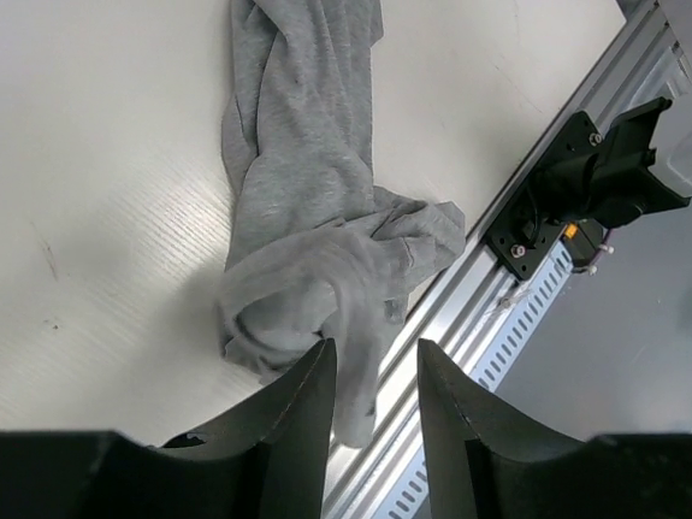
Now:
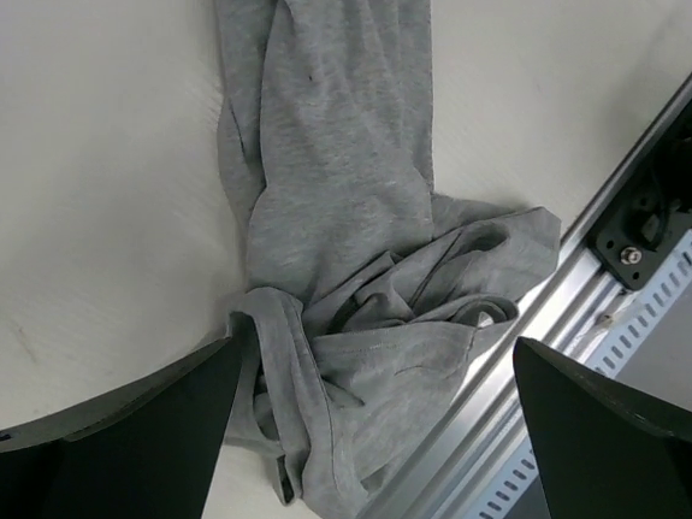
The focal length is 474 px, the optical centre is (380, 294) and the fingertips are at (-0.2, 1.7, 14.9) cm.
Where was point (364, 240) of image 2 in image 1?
[326, 200]
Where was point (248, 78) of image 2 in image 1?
[251, 84]
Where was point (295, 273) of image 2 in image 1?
[273, 226]
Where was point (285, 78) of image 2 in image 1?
[279, 80]
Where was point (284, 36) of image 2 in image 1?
[279, 56]
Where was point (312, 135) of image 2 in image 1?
[296, 115]
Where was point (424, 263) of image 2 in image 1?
[368, 224]
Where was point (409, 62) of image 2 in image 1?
[357, 91]
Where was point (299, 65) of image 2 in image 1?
[289, 73]
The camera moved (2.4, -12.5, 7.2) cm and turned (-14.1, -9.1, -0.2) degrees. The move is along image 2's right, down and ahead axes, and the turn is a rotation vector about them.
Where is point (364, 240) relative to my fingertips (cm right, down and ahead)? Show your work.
Match in image 1: (326, 200)
Lens distortion: small
Corrected for the turn = (326, 200) rotated by (14.1, 9.1, 0.2) degrees = (401, 70)
Disparity in y = 70 - 240 = -170 px
Pixels from centre = 70 - 294 = -224 px
Depth = (focal length × move down - pixels from centre × move ahead) / disparity = (474 × (-12.5) - (-224) × 7.2) / (-170) = (-5925 - (-1612.8)) / (-170) = -4312.2 / (-170) = 25.4 cm
Right of the camera = (x - centre x) × depth / focal length = (364 - 380) × 25.4 / 474 = -0.9 cm
Down from the camera = (y - centre y) × depth / focal length = (240 - 294) × 25.4 / 474 = -2.9 cm
From the fingertips = (right, down, depth) - fingertips = (-0.9, -2.9, 25.4) - (-0.2, 1.7, 14.9) = (-0.7, -4.6, 10.5) cm
Would closing now pinch that exact spot? no
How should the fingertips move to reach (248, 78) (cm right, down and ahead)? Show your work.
Match in image 1: (251, 84)
Lens distortion: small
Corrected for the turn = (251, 84) rotated by (14.1, 9.1, 0.2) degrees = (317, -66)
Disparity in y = -66 - 78 = -144 px
Pixels from centre = -66 - 294 = -360 px
Depth = (focal length × move down - pixels from centre × move ahead) / disparity = (474 × (-12.5) - (-360) × 7.2) / (-144) = (-5925 - (-2592)) / (-144) = -3333 / (-144) = 23.1 cm
Right of the camera = (x - centre x) × depth / focal length = (248 - 380) × 23.1 / 474 = -6.4 cm
Down from the camera = (y - centre y) × depth / focal length = (78 - 294) × 23.1 / 474 = -10.5 cm
From the fingertips = (right, down, depth) - fingertips = (-6.4, -10.5, 23.1) - (-0.2, 1.7, 14.9) = (-6.2, -12.2, 8.2) cm
Would closing now pinch that exact spot? no
